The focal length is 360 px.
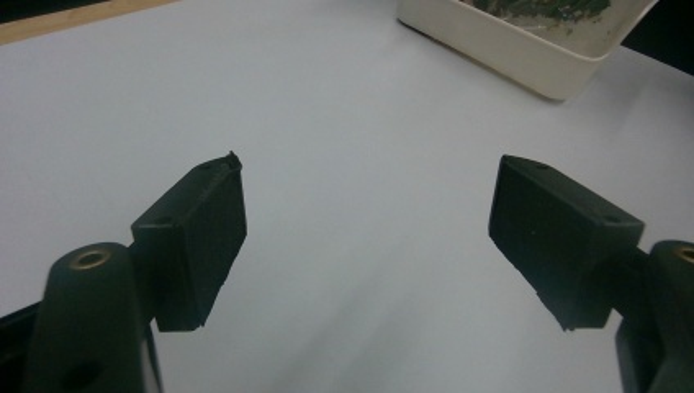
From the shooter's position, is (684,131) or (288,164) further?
(684,131)

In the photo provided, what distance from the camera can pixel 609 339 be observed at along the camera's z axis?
199 mm

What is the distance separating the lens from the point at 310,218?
0.220 m

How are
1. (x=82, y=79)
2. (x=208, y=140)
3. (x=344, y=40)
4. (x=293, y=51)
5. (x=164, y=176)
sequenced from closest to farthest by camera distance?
1. (x=164, y=176)
2. (x=208, y=140)
3. (x=82, y=79)
4. (x=293, y=51)
5. (x=344, y=40)

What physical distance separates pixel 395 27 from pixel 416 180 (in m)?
0.236

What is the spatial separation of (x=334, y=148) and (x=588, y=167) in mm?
214

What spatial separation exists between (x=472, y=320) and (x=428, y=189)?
0.094 m

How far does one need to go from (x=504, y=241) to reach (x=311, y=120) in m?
0.209

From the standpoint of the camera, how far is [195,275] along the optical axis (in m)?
0.074

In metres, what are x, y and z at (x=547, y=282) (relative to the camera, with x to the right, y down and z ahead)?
(0.047, 0.020, 0.083)

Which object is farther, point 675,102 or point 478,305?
point 675,102

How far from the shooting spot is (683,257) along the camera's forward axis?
0.066 meters

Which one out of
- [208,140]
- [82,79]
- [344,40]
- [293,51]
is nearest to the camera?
[208,140]

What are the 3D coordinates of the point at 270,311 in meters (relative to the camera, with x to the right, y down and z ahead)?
(-0.039, 0.058, 0.180)

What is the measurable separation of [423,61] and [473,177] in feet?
0.527

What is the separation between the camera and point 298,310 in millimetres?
183

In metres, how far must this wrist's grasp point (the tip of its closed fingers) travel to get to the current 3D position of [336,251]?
0.108

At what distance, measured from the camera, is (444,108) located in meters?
0.317

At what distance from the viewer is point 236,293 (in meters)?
0.183

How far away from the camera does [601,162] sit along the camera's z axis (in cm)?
30.2

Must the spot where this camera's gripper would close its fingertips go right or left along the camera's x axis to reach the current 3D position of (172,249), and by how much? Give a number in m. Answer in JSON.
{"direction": "left", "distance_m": 0.039}

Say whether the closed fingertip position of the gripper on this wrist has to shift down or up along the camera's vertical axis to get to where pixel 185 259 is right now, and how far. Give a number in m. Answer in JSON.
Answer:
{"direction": "down", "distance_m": 0.017}

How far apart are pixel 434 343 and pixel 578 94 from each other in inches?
12.98

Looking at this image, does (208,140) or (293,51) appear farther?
(293,51)

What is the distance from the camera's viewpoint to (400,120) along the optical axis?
0.297m

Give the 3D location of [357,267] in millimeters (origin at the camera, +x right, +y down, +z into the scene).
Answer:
(6, 41, 204)

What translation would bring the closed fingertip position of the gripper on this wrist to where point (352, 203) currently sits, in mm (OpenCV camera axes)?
(-1, 9, 125)
